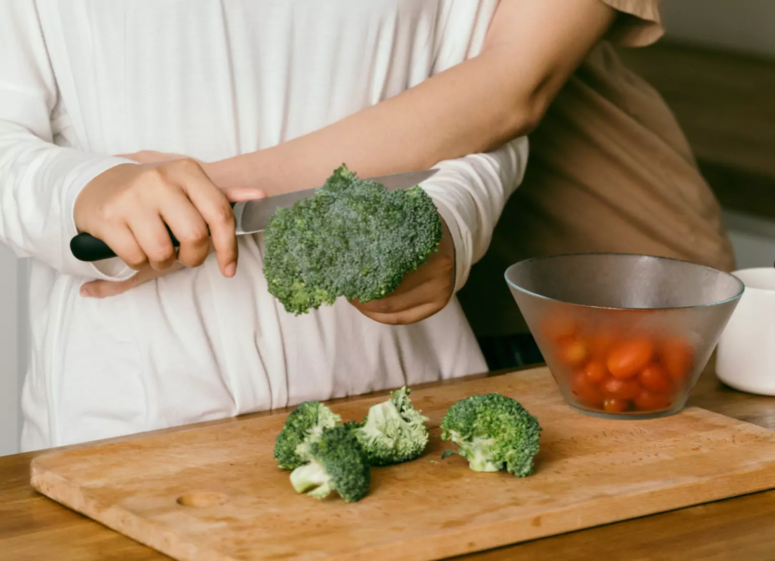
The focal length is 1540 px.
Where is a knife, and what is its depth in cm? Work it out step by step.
Location: (246, 213)
Opposite edges: (73, 253), (435, 170)
Apparent span = sqrt((435 - 73)^2 + (253 - 170)^2) = 371 px
True span ≈ 29.5 cm
Depth = focal length * true span / apparent span = 1540 * 29.5 / 371 = 122.5 cm
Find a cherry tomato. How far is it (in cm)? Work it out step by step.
Location: (630, 357)
Opposite edges: (608, 370), (652, 344)
Apparent span = sqrt((652 - 608)^2 + (370 - 344)^2) = 51 px
True span ≈ 4.1 cm
Depth = focal length * true span / apparent span = 1540 * 4.1 / 51 = 123.8 cm
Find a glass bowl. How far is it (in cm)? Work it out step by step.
Location: (624, 328)
Opposite edges: (519, 309), (717, 339)
Apparent span = sqrt((717 - 519)^2 + (339 - 309)^2) = 200 px
True span ≈ 16.1 cm
Depth = focal length * true span / apparent span = 1540 * 16.1 / 200 = 124.0 cm
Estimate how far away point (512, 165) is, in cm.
141.7
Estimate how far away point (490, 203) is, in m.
1.345
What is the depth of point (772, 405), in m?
1.313
